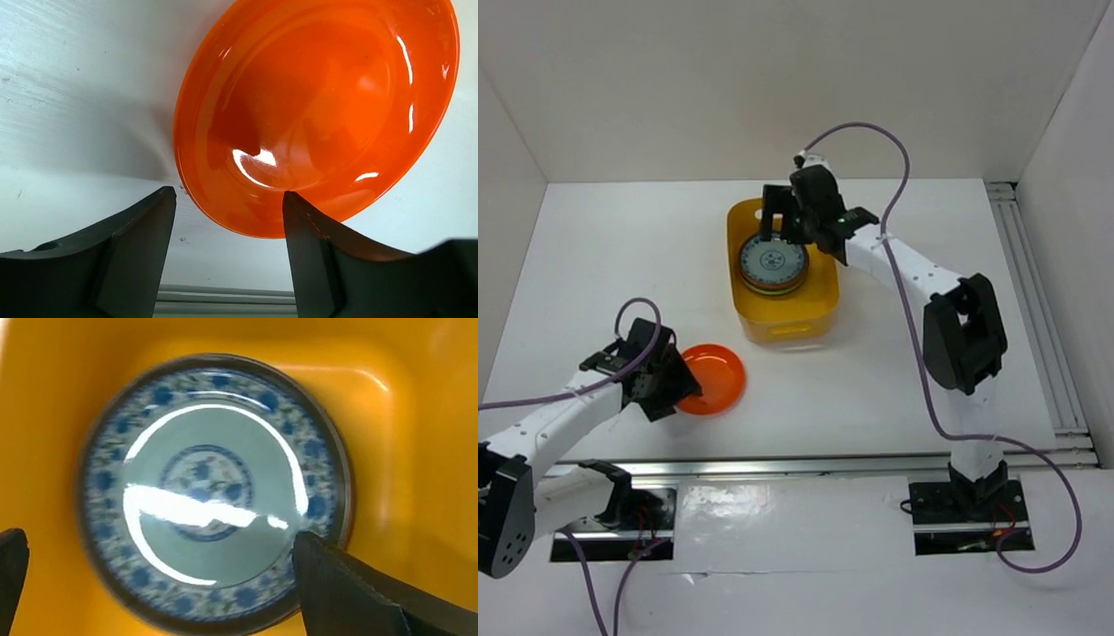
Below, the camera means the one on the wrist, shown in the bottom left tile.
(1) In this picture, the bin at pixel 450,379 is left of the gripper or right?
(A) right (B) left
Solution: A
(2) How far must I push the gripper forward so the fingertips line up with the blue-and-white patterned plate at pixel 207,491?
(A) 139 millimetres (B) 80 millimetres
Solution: B
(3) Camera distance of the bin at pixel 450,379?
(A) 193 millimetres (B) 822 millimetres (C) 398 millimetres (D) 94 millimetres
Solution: A
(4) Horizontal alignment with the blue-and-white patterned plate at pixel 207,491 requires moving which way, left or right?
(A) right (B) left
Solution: A
